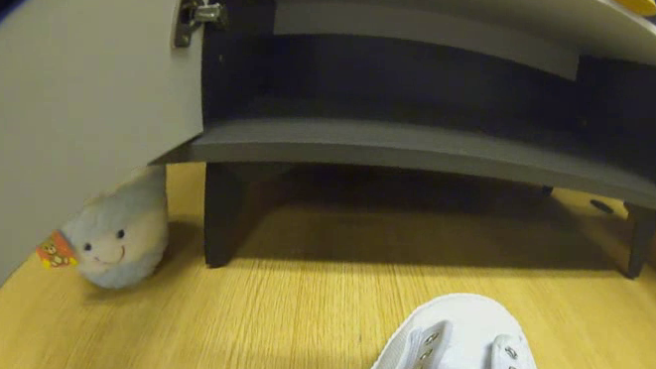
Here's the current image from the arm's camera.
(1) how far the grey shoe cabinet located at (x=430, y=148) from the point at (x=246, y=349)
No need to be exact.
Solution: 18 cm.
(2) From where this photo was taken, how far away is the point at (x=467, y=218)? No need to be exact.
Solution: 33 cm.
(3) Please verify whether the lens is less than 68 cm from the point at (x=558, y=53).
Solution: Yes.
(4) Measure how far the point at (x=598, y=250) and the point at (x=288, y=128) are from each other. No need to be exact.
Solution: 38 cm.
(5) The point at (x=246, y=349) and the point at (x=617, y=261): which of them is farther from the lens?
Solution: The point at (x=617, y=261).
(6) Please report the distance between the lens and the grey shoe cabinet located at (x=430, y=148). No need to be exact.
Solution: 19 cm.
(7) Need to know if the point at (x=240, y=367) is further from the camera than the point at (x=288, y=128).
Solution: No.
